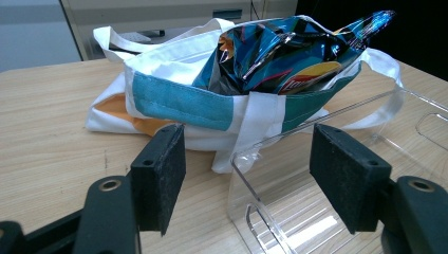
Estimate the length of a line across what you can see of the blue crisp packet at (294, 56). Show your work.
Physical size ≈ 6.2 cm
Edges: (292, 17), (296, 92)
Apparent size = √((296 - 292)² + (92 - 17)²) = 75 px
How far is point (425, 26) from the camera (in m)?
1.063
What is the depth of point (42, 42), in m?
1.152
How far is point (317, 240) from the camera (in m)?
0.209
